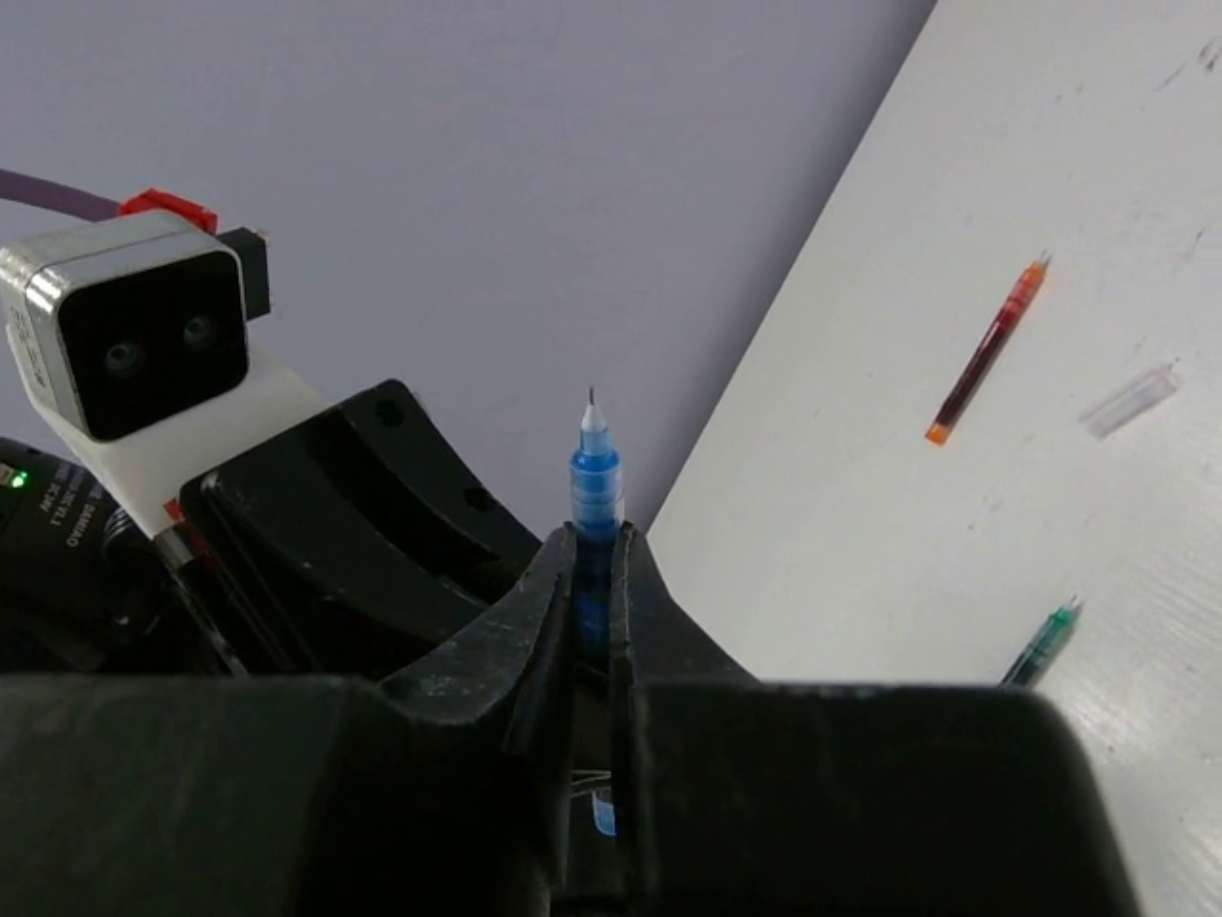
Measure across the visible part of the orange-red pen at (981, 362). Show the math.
Real size ≈ 12.1 cm
Edges: (933, 441), (1045, 257)
Apparent size = sqrt((1045 - 933)^2 + (441 - 257)^2) = 215 px
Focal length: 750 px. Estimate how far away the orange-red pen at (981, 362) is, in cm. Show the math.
Distance = focal length * real size / apparent size = 750 * 12.1 / 215 = 42.2 cm
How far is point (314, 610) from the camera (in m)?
0.166
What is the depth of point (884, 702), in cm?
3.4
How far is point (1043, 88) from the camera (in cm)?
45.9
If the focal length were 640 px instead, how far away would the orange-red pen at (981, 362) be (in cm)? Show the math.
Distance = focal length * real size / apparent size = 640 * 12.1 / 215 = 36.0 cm
